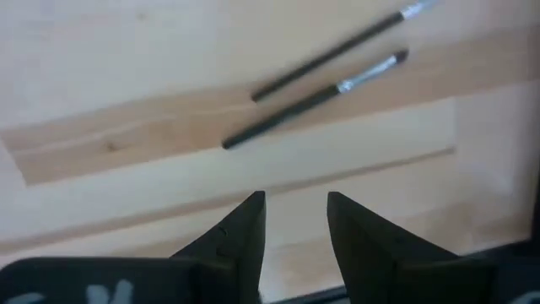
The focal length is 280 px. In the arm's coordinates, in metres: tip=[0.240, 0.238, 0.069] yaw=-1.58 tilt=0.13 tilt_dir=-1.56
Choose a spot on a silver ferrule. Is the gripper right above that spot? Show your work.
Silver ferrule: pixel (349, 84)
Where the gripper would land: (271, 140)
Error right in the picture ≈ 0.050 m
Error up in the picture ≈ 0.036 m
Picture right, in the arm's axes = (cos(yaw), sin(yaw)) = (cos(-1.58), sin(-1.58)) = (-0.009, -1.000)
Picture up, in the arm's axes = (-sin(yaw), cos(yaw)) = (1.000, -0.009)
Move = error right * picture right + error up * picture up = 0.050 * (-0.009, -1.000) + 0.036 * (1.000, -0.009) = (0.036, -0.050) m
New position = tip + move = (0.240, 0.238) + (0.036, -0.050) = (0.276, 0.188) m
Length of the move = sqrt(0.036^2 + (-0.050)^2) = 0.062 m
Lined up (within 0.02 m)? 0.062 >= 0.02, so no
